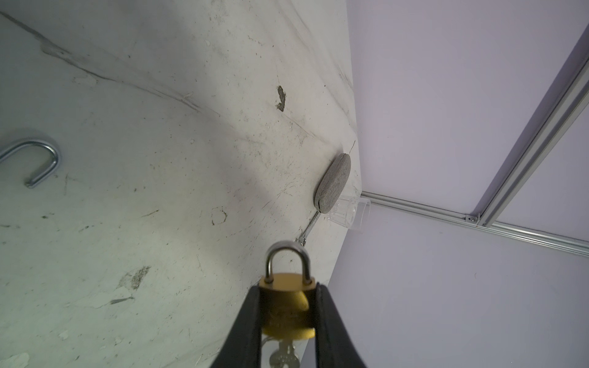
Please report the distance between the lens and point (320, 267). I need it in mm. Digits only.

571

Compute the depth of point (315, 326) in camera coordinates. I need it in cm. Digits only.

7.5

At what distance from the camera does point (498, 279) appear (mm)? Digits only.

602

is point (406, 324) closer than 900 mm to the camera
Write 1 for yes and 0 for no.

1

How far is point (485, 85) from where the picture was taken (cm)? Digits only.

41.8

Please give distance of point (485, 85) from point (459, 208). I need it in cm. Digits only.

42.2

